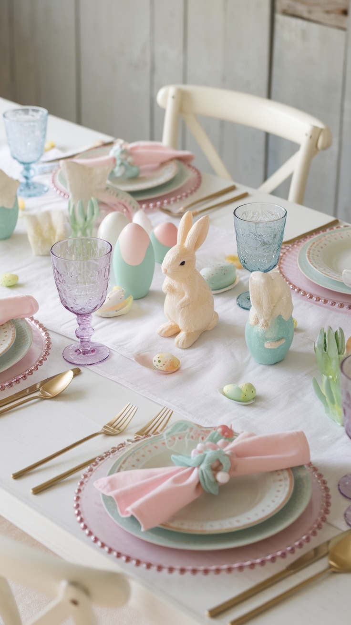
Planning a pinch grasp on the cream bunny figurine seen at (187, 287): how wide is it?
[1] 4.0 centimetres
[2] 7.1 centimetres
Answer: [2] 7.1 centimetres
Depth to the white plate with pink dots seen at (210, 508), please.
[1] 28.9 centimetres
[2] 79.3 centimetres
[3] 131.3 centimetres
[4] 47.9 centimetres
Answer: [3] 131.3 centimetres
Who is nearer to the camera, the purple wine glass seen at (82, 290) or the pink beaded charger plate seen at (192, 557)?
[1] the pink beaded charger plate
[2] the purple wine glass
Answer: [1] the pink beaded charger plate
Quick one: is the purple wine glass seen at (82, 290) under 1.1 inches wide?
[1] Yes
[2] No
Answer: [2] No
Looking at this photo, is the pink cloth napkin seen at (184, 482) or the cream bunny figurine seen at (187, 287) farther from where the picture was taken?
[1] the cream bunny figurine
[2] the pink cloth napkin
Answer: [1] the cream bunny figurine
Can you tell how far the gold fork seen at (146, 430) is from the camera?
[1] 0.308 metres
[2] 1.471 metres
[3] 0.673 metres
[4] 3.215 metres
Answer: [2] 1.471 metres
